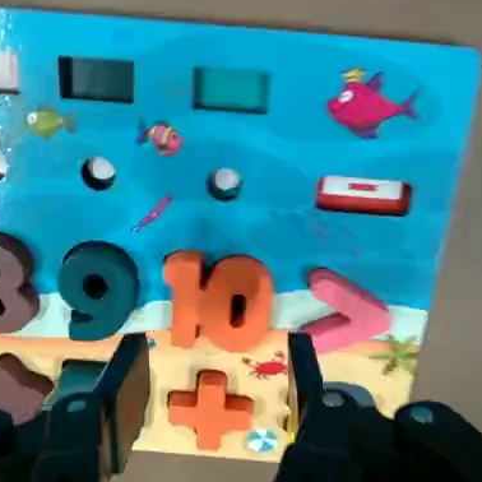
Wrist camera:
**Question:** When shrinking the frame from the right edge only, which survives the crop longest, the pink block at (361, 318) or the printed pink fish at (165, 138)?
**Answer:** The printed pink fish.

**Question:** A speaker who always confuses left and right asks for 'the right one' of the pink block at (361, 318) and the printed pink fish in this picture. Which do they actually want, the printed pink fish or the pink block at (361, 318)?
**Answer:** The printed pink fish.

**Question:** Reading the image line by line, starting at the top like a page of text, which of the printed pink fish or the pink block at (361, 318) comes later?
**Answer:** The pink block.

